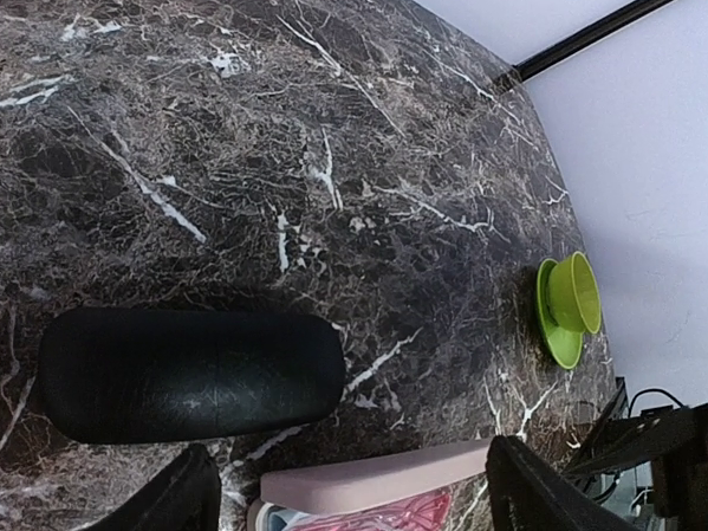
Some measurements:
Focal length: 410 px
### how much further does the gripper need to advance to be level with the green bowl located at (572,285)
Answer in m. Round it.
0.32

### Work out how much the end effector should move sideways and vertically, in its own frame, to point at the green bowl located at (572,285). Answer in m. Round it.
right by 0.27 and down by 0.13

